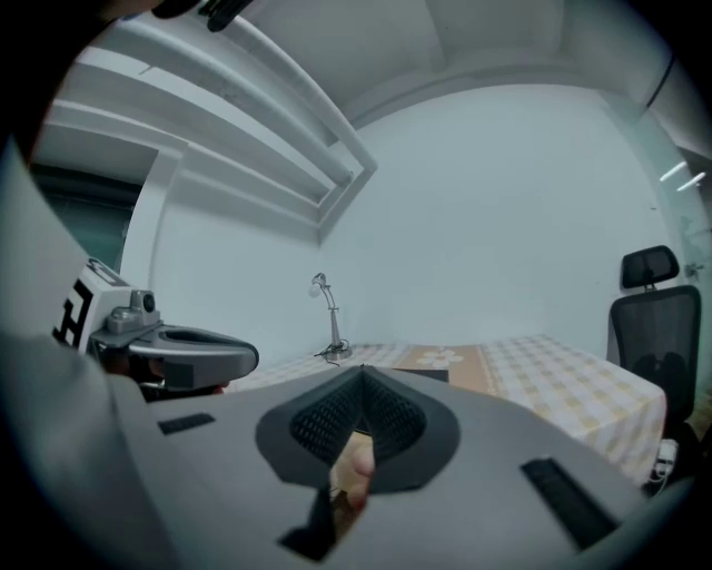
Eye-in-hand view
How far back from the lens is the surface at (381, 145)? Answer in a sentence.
Seen from the camera, the surface at (381, 145) lies at a depth of 98.3 centimetres.

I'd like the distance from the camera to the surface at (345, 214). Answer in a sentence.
The surface at (345, 214) sits 108.8 centimetres from the camera.

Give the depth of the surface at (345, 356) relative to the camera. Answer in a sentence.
Measured from the camera, the surface at (345, 356) is 77.3 centimetres away.

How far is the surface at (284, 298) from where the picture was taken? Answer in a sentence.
The estimated depth of the surface at (284, 298) from the camera is 87.3 centimetres.

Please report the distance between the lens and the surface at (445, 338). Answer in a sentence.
The estimated depth of the surface at (445, 338) from the camera is 74.0 centimetres.

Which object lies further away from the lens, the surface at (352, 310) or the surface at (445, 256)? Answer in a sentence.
Of the surface at (352, 310) and the surface at (445, 256), the one with the larger depth is the surface at (352, 310).

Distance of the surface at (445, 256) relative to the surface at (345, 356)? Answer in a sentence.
The vector from the surface at (345, 356) to the surface at (445, 256) has a length of 69.4 centimetres.

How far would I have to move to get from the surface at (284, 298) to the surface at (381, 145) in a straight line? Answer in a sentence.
The direct distance between the surface at (284, 298) and the surface at (381, 145) works out to 121.4 centimetres.

